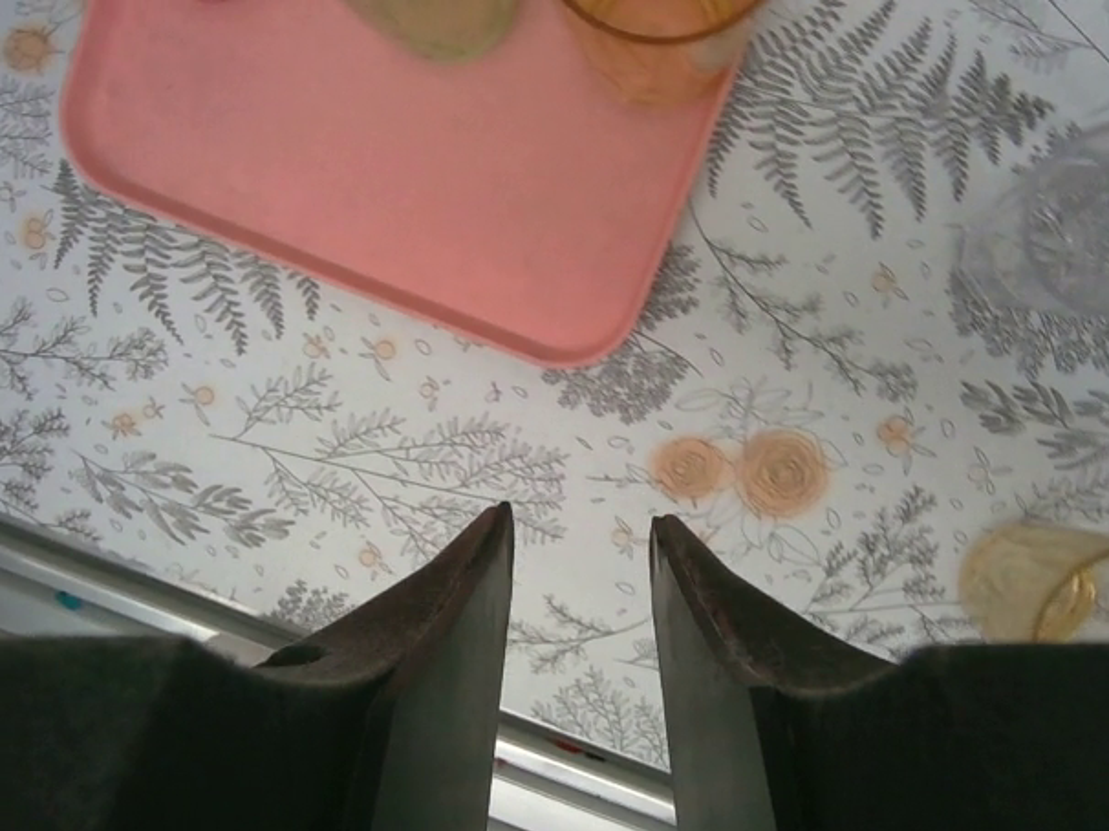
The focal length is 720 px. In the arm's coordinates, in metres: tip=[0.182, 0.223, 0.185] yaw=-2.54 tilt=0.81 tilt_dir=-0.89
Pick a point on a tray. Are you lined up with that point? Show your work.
Tray: at (366, 183)
Where the gripper would land if lowered vertically: (621, 454)
Offset right in the image ≈ -0.112 m
Offset up in the image ≈ 0.119 m
Image right, in the arm's axes = (cos(yaw), sin(yaw)) = (cos(-2.54), sin(-2.54)) = (-0.824, -0.566)
Image up, in the arm's axes = (-sin(yaw), cos(yaw)) = (0.566, -0.824)
Move = offset right * image right + offset up * image up = -0.112 * (-0.824, -0.566) + 0.119 * (0.566, -0.824) = (0.160, -0.035) m
Goal = tip + move = (0.182, 0.223) + (0.160, -0.035) = (0.342, 0.188) m
Length of the move = sqrt(0.160^2 + (-0.035)^2) = 0.164 m
Lined up (within 0.02 m)? 0.164 >= 0.02, so no
